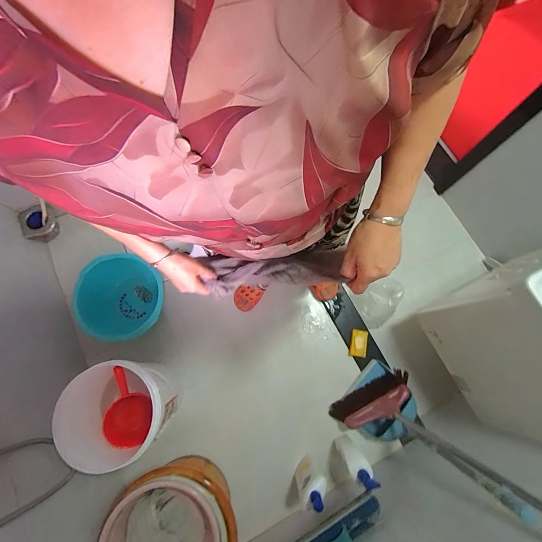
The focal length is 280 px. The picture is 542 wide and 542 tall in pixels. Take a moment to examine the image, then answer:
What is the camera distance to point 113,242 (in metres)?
1.624

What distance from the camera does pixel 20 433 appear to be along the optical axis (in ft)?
2.641

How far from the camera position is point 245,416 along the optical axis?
110.9 cm

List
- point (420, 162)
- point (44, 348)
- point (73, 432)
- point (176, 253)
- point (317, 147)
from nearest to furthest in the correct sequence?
point (317, 147) → point (420, 162) → point (176, 253) → point (73, 432) → point (44, 348)

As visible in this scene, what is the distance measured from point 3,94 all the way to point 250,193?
0.157m

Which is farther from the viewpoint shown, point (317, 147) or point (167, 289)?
point (167, 289)

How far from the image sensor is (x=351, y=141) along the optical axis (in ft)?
0.674

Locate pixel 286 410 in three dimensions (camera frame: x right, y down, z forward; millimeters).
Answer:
(62, 564, 1127)

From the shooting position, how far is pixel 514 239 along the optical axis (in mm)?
1216

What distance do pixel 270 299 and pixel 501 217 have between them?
1102 millimetres

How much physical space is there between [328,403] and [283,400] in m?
0.181

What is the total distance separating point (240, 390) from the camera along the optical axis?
1.135m

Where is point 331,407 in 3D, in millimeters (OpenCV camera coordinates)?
(242, 545, 1117)

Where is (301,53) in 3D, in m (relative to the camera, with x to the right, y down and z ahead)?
(0.017, -0.121, 0.155)

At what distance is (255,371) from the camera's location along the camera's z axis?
3.822 ft

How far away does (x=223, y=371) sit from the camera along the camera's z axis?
3.796 ft

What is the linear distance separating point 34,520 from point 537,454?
138.4cm

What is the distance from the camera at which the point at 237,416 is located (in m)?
1.105

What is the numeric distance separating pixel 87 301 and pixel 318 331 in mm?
938

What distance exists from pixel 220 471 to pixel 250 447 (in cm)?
13.4

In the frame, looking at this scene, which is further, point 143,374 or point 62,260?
point 62,260

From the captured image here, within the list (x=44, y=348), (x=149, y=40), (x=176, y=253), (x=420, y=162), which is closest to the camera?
(x=149, y=40)
